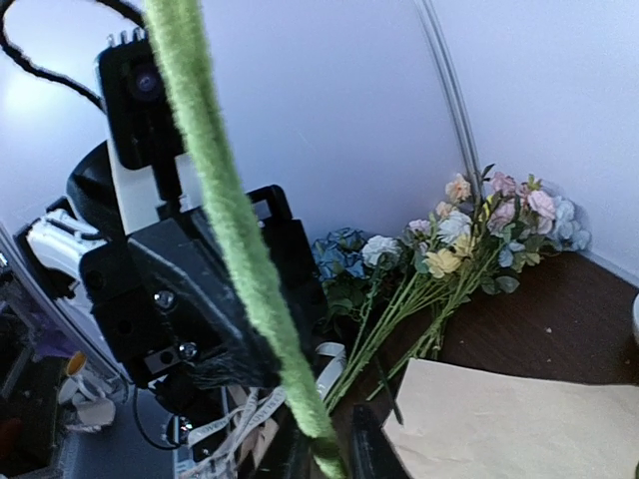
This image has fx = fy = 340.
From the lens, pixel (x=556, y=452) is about 11.0 inches away.
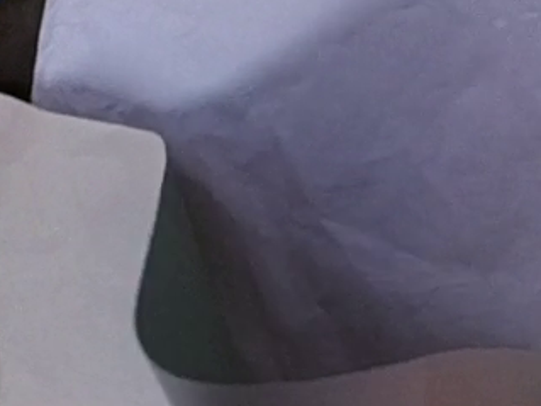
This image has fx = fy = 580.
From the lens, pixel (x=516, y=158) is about 3.1 inches away.
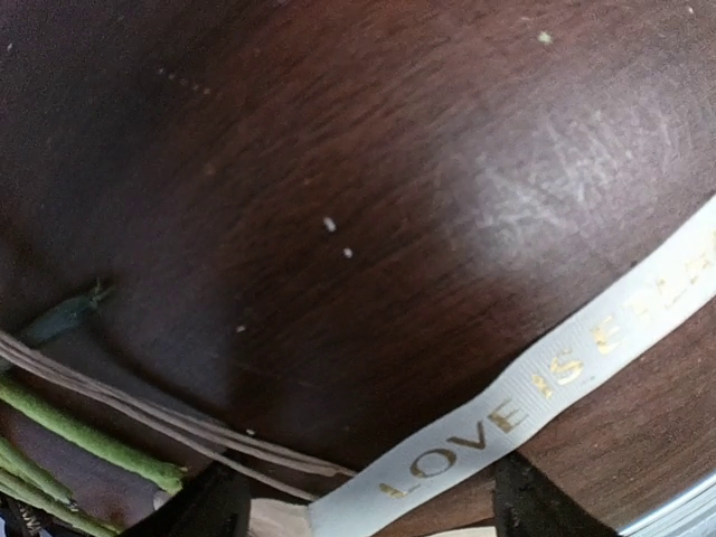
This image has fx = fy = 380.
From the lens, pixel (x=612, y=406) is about 3.2 inches away.
